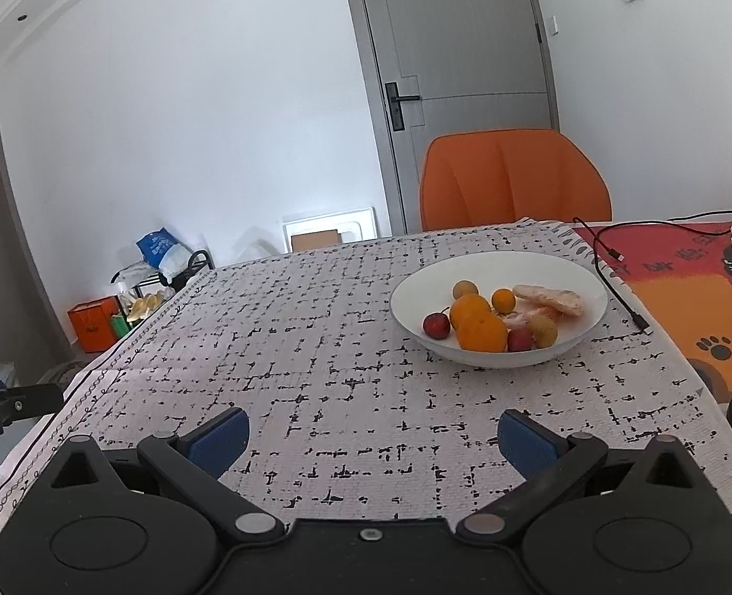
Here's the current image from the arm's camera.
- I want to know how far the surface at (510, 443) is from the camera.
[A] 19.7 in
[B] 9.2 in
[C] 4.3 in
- [C] 4.3 in
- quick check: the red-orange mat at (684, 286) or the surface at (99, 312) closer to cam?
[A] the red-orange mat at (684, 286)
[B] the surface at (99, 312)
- [A] the red-orange mat at (684, 286)
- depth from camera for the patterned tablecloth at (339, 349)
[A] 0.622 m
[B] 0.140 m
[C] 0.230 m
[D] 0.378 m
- [D] 0.378 m
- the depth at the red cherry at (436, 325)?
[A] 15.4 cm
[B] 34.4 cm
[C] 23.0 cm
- [B] 34.4 cm
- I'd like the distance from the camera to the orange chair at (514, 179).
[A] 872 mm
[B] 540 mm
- [A] 872 mm
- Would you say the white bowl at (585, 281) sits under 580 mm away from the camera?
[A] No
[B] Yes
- [B] Yes
